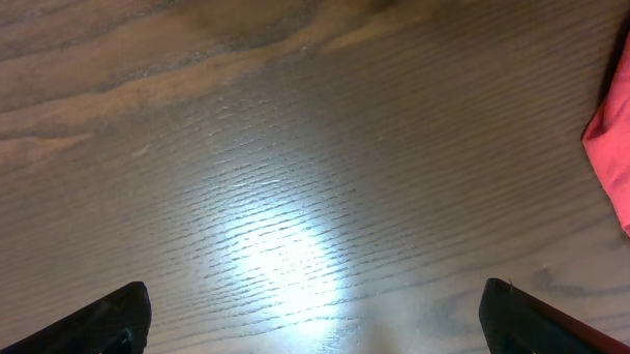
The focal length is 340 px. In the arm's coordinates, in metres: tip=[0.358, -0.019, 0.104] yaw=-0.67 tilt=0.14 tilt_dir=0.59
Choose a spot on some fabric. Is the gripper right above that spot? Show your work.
Fabric: pixel (616, 134)
Going straight down, the gripper lands at: (305, 185)
Gap right in the image ≈ 0.180 m
Gap up in the image ≈ 0.033 m
Image right, in the arm's axes = (cos(yaw), sin(yaw)) = (cos(-0.67), sin(-0.67)) = (0.784, -0.621)
Image up, in the arm's axes = (-sin(yaw), cos(yaw)) = (0.621, 0.784)
Move = gap right × image right + gap up × image up = 0.180 × (0.784, -0.621) + 0.033 × (0.621, 0.784) = (0.162, -0.086) m
Goal = tip + move = (0.358, -0.019) + (0.162, -0.086) = (0.520, -0.105) m
Length of the move = √(0.162² + (-0.086)²) = 0.183 m
Lined up (within 0.02 m)? 0.183 ≥ 0.02, so no
